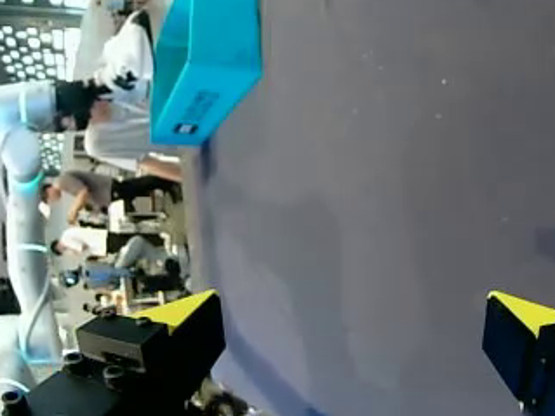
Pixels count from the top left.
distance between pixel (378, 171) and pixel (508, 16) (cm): 21.2
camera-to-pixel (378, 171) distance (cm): 38.5
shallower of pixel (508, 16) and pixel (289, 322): pixel (508, 16)
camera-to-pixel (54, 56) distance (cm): 612.2
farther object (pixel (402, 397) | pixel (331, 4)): pixel (331, 4)
